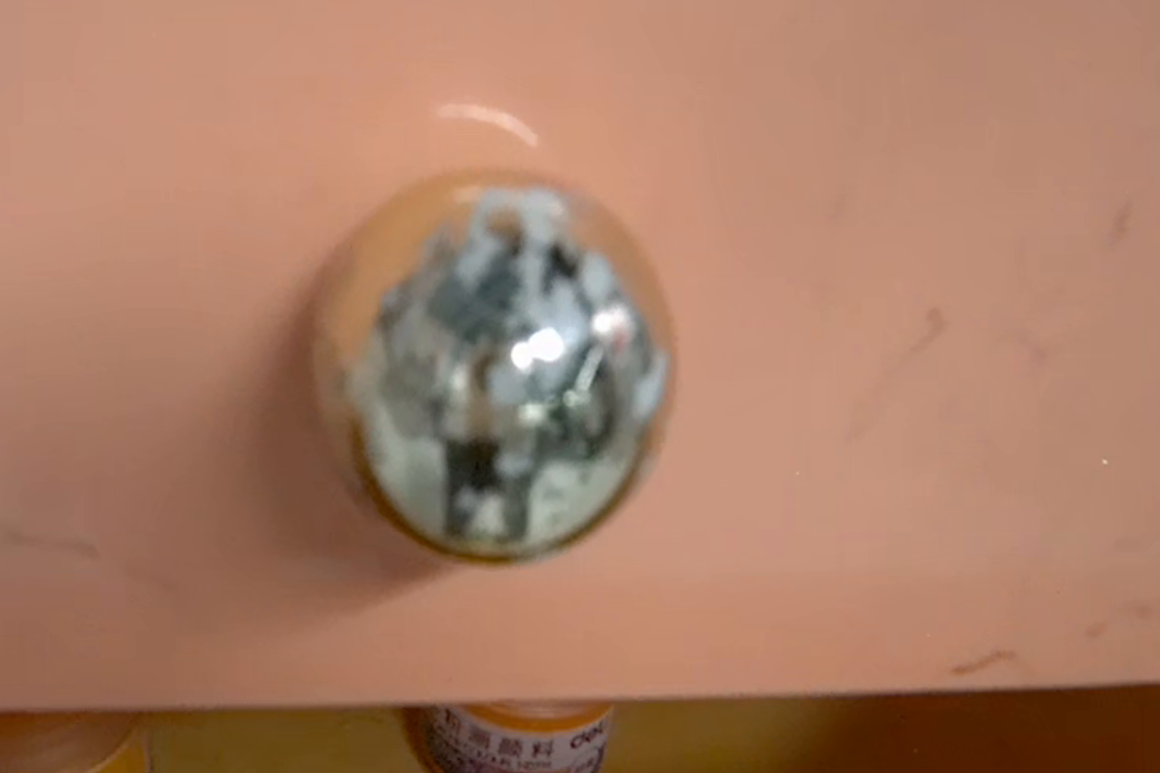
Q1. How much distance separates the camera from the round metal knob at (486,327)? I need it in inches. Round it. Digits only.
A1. 2

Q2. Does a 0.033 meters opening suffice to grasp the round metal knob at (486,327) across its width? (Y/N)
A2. Y

